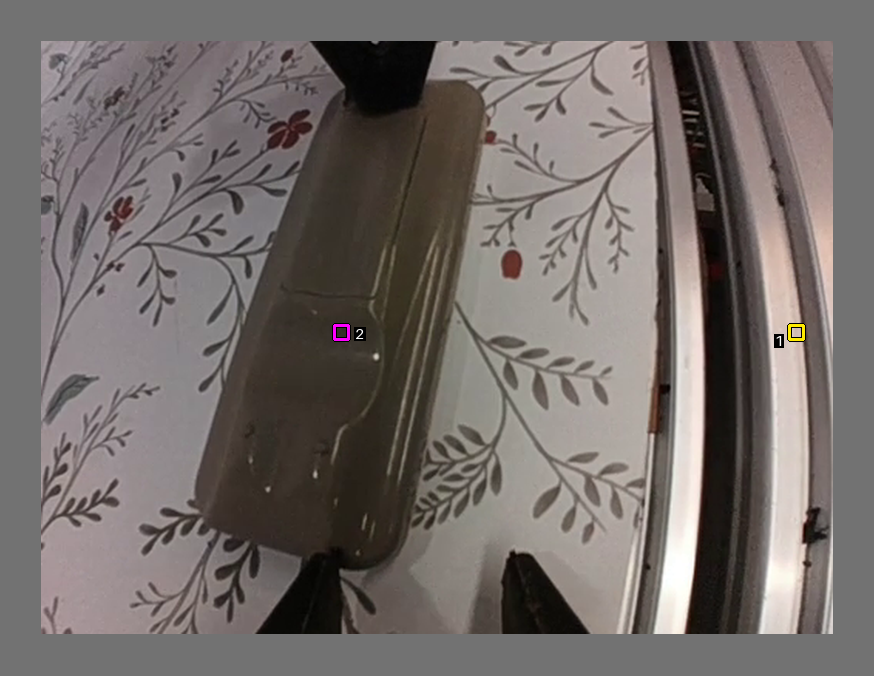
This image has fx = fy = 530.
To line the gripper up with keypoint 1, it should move nine centimetres right and three centimetres up.
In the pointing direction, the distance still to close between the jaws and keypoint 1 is three centimetres.
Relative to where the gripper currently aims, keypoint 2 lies two centimetres left and four centimetres up.
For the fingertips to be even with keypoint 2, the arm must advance three centimetres.
